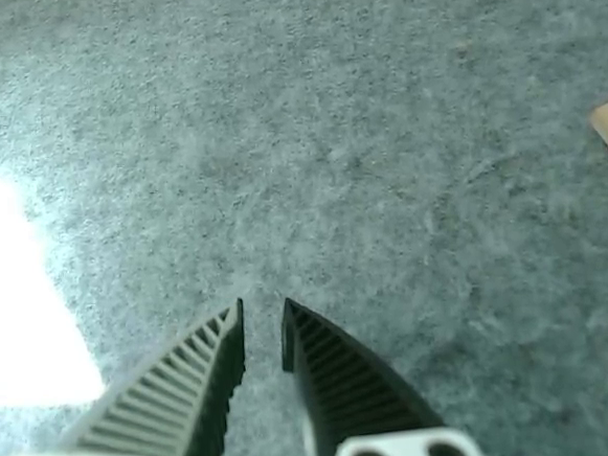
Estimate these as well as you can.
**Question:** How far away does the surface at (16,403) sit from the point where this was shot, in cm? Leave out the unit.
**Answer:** 18.0

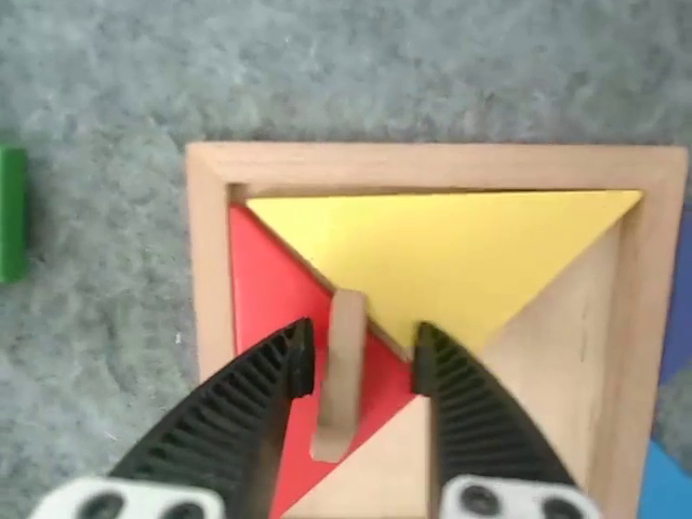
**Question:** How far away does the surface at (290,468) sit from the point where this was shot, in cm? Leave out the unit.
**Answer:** 14.5

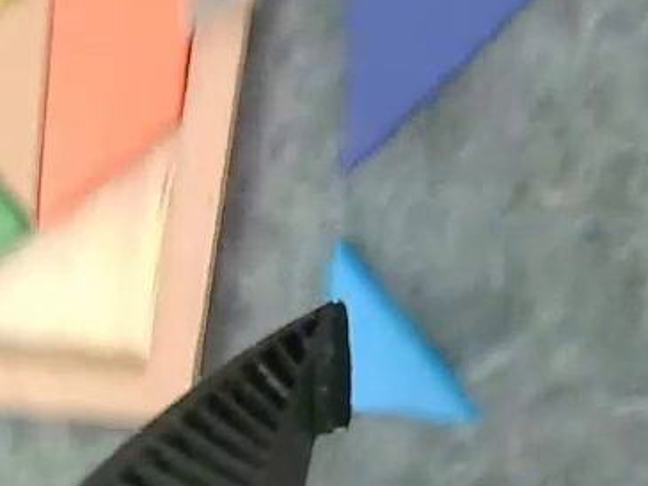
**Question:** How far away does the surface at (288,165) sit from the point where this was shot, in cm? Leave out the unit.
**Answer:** 17.9

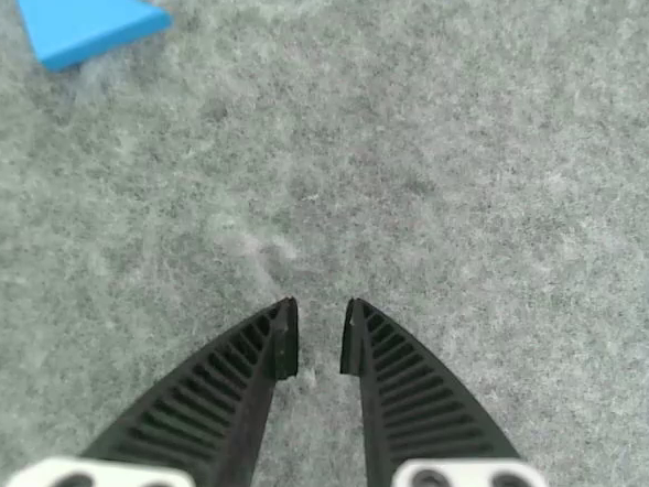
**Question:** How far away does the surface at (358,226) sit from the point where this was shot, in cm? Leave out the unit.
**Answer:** 15.5

